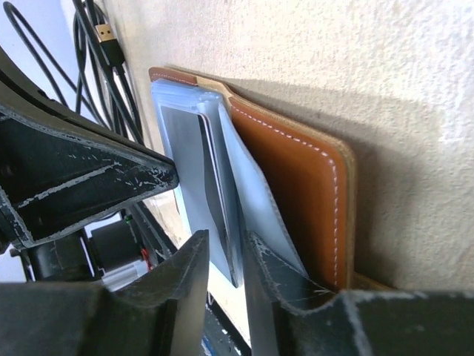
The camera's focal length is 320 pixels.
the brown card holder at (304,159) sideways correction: right 24 mm
